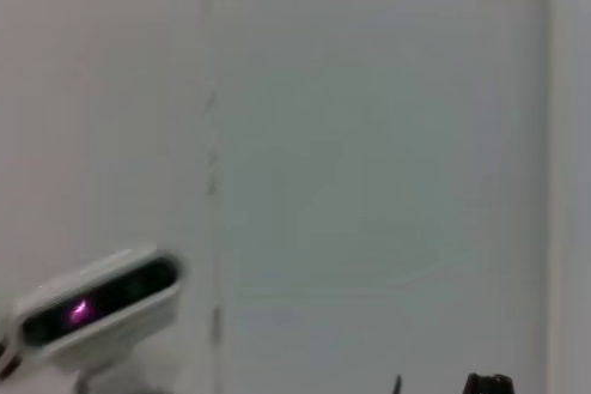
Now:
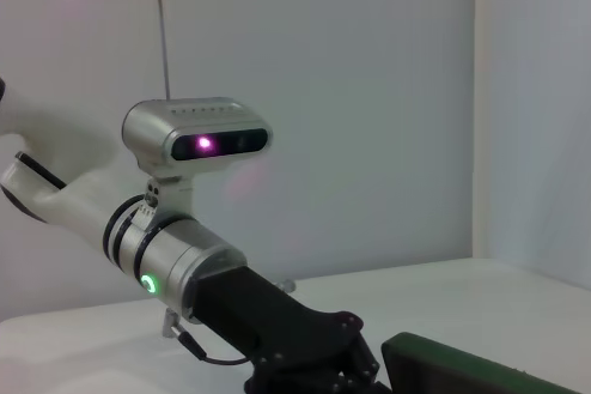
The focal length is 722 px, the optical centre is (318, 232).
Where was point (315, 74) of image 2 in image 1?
[371, 279]
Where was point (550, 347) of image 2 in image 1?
out of view
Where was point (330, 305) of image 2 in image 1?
out of view
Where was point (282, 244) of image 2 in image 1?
out of view
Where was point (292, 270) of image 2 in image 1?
out of view
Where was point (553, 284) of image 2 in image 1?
out of view
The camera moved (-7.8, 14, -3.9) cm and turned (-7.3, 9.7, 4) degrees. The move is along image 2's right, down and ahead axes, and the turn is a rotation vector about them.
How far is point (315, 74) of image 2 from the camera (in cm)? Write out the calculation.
Match in image 1: (371, 279)
Lens distortion: small
Without the rotation = (371, 279) rotated by (7.3, -9.7, -4) degrees = (248, 187)
Disparity in y = 187 - 74 = 113 px
Pixels from centre = 187 - 232 = -45 px
Depth = (focal length * move down - pixels from centre * move ahead) / disparity = (722 * 14 - (-45) * (-3.9)) / 113 = (10108 - 175.5) / 113 = 9932.5 / 113 = 87.9 cm
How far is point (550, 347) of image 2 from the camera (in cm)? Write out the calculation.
Match in image 1: out of view, so can't triangulate
Depth ~ 64.0 cm
